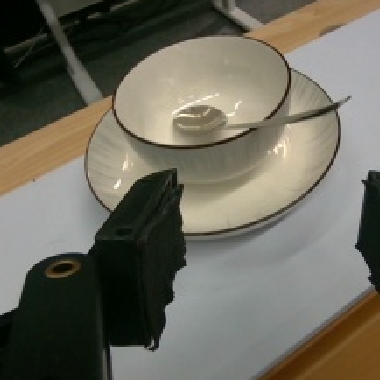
Question: Is point <44, 105> nearer the camera than point <319, 51> is? Format: JSON
Answer: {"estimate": false}

Question: whether point <329, 352> is farther from the viewer than the bowl at <216, 75>
Format: JSON
Answer: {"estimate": false}

Question: What's the distance from my viewpoint to point <33, 51>, in millimetres? Format: JSON
Answer: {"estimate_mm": 1847}

Question: Depth estimate for point <205, 260>, please. [millimetres] Format: JSON
Answer: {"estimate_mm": 241}

Question: Estimate the distance between the camera and point <224, 71>. [millimetres] Format: JSON
Answer: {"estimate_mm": 277}

Question: From the camera, how far is point <95, 151>, in millimetres? Format: JSON
Answer: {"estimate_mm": 284}

Question: In the actual world, point <95, 151> is how far from the bowl at <216, 75>, in millimetres? Format: JSON
Answer: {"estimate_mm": 104}

